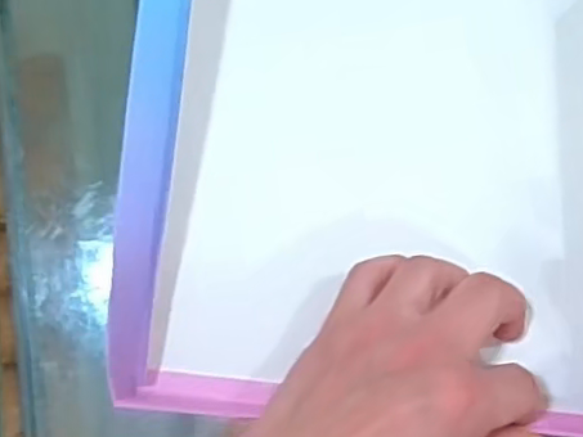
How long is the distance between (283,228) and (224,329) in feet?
0.188

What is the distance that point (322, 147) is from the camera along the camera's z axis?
410 millimetres

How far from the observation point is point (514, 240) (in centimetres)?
39.2

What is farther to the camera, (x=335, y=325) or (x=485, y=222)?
(x=485, y=222)

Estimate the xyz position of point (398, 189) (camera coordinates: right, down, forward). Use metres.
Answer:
(0.055, -0.015, 0.409)

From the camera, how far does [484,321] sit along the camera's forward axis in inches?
12.86

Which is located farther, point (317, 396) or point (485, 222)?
point (485, 222)

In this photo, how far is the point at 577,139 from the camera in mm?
388

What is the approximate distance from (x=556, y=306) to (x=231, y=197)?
0.166m

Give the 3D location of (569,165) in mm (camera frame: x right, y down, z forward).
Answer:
(138, -27, 388)

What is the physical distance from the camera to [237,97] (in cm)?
40.2

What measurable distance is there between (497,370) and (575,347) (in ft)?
0.230

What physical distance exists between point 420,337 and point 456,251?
0.292 ft

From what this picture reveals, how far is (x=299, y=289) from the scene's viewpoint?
1.305 ft

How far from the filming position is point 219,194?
0.396m

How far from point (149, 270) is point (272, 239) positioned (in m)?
0.063

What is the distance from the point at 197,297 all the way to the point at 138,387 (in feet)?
0.162

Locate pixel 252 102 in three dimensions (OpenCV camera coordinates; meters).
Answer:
(-0.019, -0.060, 0.404)

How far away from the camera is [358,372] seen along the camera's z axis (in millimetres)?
317

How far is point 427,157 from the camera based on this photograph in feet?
1.343
